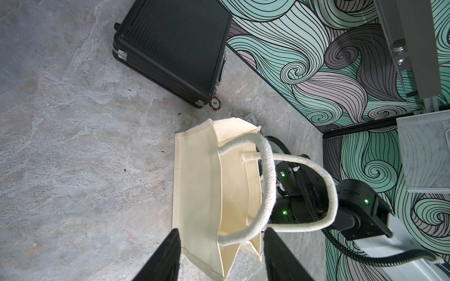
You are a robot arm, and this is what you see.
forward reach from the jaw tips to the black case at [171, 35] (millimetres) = 345
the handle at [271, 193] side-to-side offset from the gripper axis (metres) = right 0.044
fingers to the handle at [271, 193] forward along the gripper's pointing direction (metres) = 0.044
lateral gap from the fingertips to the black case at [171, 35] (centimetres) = left 11.1
